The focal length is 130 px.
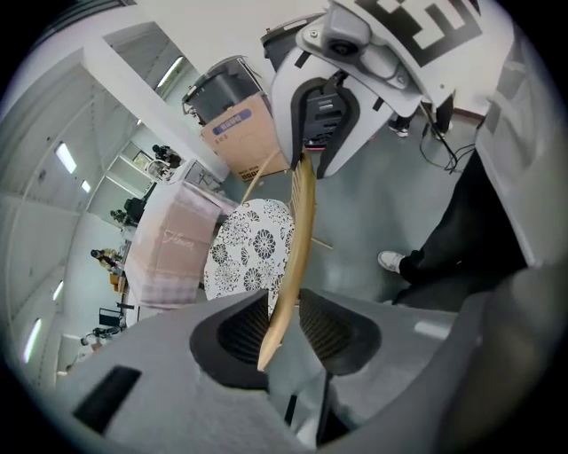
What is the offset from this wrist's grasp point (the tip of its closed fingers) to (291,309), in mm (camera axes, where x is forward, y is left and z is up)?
(-16, 2, -12)

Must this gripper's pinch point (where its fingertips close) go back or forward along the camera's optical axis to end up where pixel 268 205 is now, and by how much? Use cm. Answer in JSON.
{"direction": "forward", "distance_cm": 33.3}

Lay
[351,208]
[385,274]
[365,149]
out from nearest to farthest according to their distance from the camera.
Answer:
[385,274]
[351,208]
[365,149]

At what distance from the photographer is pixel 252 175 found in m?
1.33

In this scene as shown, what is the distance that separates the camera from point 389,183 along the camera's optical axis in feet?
2.57

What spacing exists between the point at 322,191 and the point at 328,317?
3.253ft

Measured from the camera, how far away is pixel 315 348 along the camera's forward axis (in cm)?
7.7

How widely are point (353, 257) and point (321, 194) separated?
1.651 ft

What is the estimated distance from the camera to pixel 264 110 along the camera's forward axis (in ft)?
2.55

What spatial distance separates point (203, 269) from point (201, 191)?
422mm

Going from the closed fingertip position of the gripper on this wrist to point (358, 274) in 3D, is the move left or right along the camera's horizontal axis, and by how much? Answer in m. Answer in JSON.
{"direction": "right", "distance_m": 0.400}

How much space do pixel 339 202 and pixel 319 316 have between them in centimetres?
91.0

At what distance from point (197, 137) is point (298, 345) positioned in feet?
6.85

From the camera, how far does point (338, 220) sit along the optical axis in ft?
2.74

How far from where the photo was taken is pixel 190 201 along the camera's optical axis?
1.919 ft

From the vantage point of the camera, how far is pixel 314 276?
0.75 meters

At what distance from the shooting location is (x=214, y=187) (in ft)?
5.24

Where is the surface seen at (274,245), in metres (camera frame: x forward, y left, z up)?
(0.407, 0.030, -0.062)

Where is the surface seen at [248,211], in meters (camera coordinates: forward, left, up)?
(0.484, 0.131, 0.050)

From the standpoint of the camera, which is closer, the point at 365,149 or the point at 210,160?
the point at 365,149

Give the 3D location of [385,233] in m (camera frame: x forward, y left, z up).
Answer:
(0.683, -0.599, -0.052)

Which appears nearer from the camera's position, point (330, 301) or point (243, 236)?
point (330, 301)

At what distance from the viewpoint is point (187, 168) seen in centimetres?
122.9

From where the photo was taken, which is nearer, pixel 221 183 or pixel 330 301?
pixel 330 301

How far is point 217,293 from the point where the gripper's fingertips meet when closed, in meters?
0.42

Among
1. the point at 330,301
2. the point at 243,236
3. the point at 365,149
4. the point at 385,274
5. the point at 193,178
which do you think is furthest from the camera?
the point at 193,178

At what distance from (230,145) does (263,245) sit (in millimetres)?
1066
